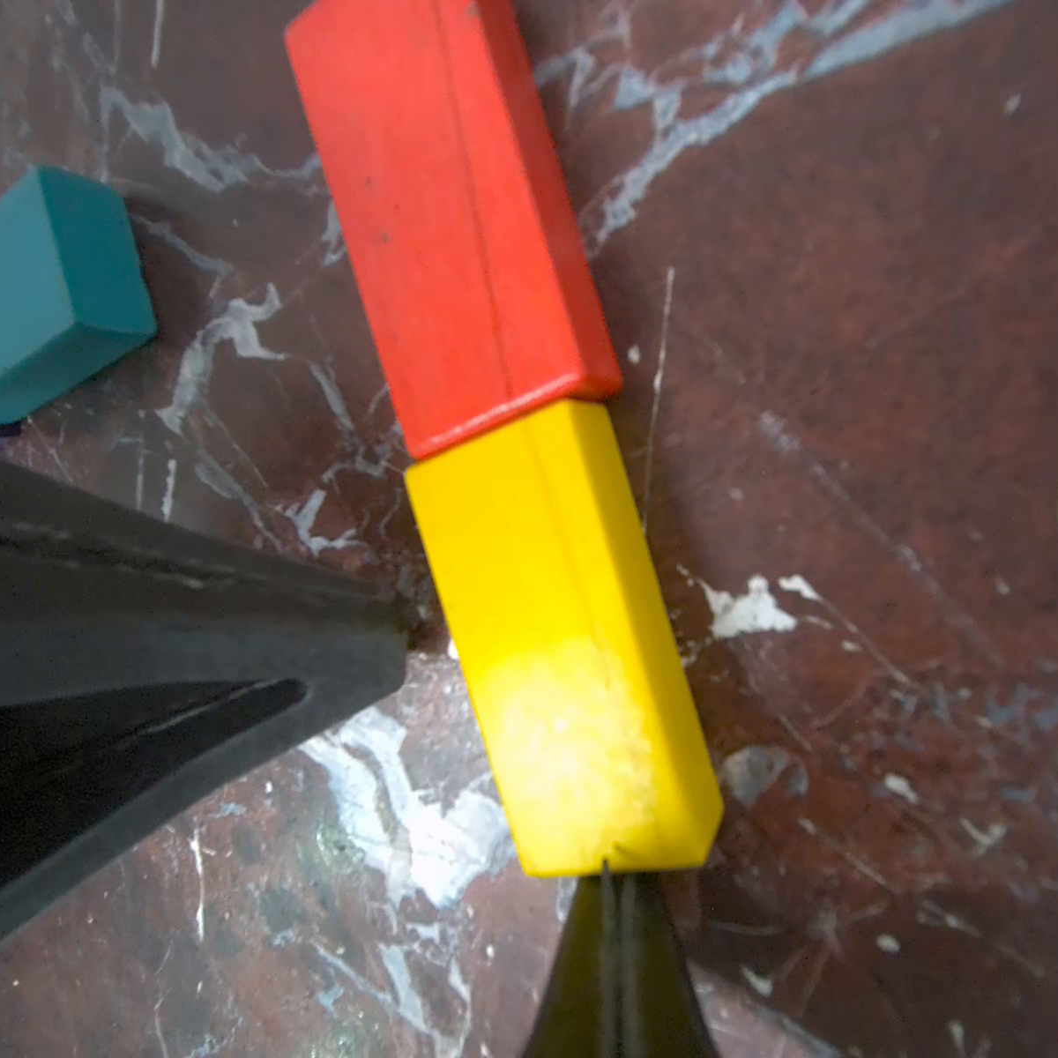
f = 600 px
Tell me the actual length of the yellow block at (524, 501).
Answer:
5.8 centimeters
Any idea how wide the yellow block at (524, 501) is?
Answer:
3.0 centimeters
What distance is the red block at (413, 75) from the camera at?
Answer:
7.7 centimeters
Which object, the yellow block at (524, 501) or the teal block at (30, 302), has more distance to the camera?
Answer:
the teal block
